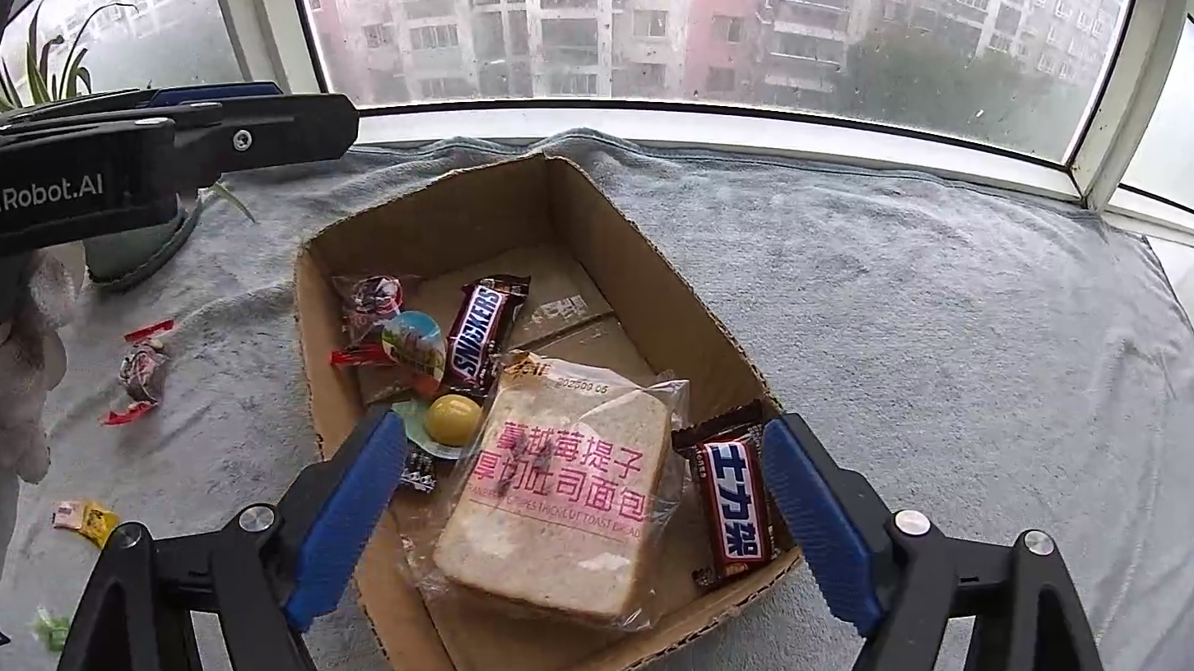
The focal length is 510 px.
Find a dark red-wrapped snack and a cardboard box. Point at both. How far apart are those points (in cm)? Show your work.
Dark red-wrapped snack: pixel (492, 303), depth ≈ 26.9 cm
Cardboard box: pixel (606, 299), depth ≈ 29.4 cm
Difference across the image ≈ 6.2 cm
Depth difference = 29.4 − 26.9 = 2.5 cm
Straight-line distance = √(difference across the image² + depth difference²) = √(6.2² + 2.5²) = 6.7 cm
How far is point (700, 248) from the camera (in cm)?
32.9
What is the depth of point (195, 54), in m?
0.373
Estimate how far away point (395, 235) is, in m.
0.285
